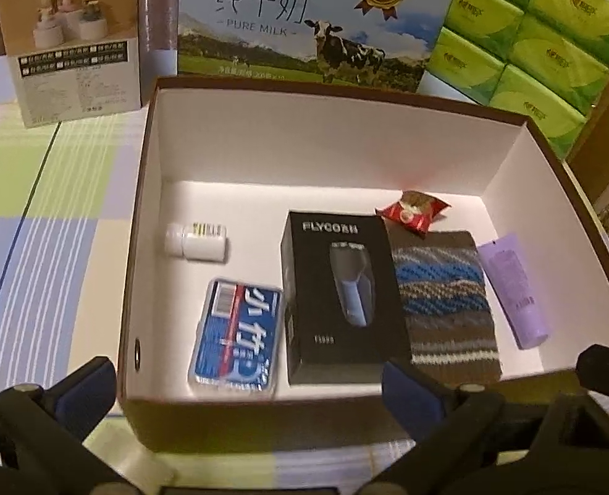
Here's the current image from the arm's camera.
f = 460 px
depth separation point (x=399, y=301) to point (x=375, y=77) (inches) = 5.9
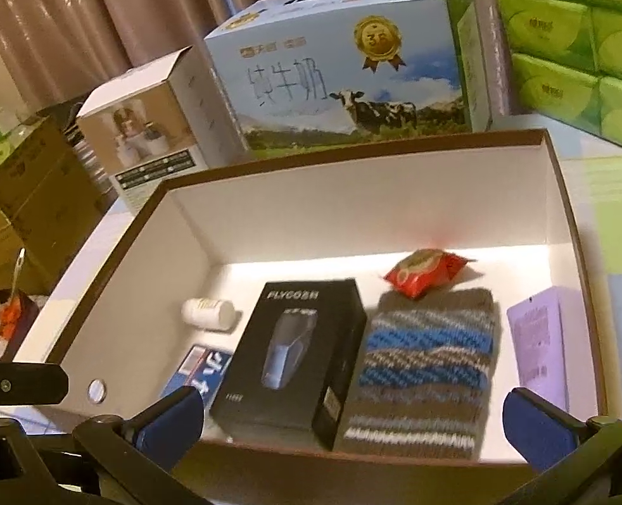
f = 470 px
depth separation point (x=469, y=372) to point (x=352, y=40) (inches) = 5.0
